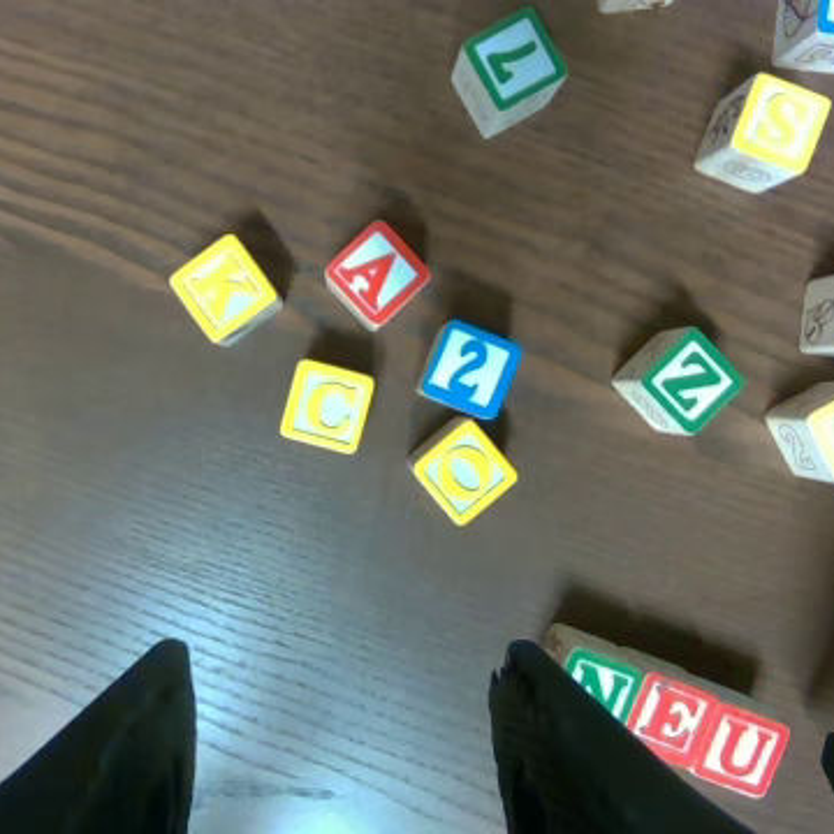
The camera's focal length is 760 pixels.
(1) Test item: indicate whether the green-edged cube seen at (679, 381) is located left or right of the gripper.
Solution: right
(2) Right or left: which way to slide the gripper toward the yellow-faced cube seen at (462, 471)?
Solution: right
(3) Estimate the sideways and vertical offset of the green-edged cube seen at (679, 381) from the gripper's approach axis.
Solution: right 12.8 cm, down 3.8 cm
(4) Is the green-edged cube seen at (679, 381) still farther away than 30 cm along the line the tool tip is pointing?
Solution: no
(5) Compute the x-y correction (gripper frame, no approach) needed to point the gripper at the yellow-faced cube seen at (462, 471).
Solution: right 4.7 cm, down 7.0 cm
